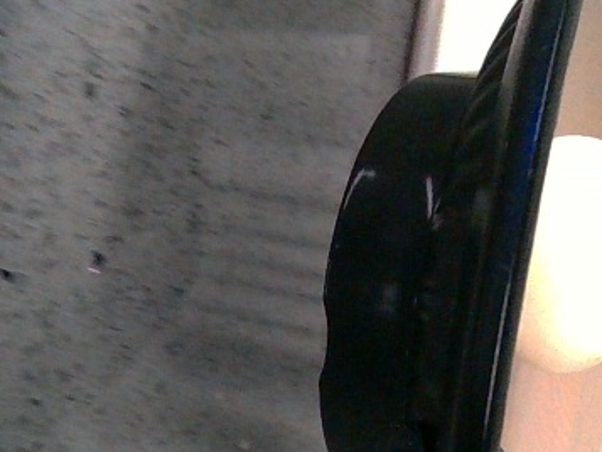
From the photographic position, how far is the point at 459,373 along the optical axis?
70mm

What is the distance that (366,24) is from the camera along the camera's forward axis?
22.0cm

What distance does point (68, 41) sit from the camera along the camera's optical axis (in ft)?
0.396

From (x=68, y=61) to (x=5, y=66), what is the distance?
0.042ft

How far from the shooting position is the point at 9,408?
0.398 ft

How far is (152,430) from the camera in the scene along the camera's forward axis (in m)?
0.155

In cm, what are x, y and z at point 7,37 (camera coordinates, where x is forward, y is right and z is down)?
(11.0, -4.5, -2.9)

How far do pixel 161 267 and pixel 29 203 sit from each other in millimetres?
37

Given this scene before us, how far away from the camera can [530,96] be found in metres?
0.068

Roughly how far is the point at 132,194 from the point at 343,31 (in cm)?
10.0

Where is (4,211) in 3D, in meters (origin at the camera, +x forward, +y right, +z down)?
(0.115, -0.048, -0.002)

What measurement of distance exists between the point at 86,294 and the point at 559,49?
0.098 meters

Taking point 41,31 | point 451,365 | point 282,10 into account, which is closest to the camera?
point 451,365

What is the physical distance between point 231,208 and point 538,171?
0.111m

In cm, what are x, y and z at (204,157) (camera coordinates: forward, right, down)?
(15.9, -2.2, -1.5)

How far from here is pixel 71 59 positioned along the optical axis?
0.122m

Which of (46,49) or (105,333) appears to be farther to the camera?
(105,333)

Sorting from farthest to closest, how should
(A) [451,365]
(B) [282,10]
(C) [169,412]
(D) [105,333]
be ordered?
1. (B) [282,10]
2. (C) [169,412]
3. (D) [105,333]
4. (A) [451,365]

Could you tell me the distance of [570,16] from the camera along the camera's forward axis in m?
0.070

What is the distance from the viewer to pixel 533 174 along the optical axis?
0.067m

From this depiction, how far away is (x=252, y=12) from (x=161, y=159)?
4.6cm
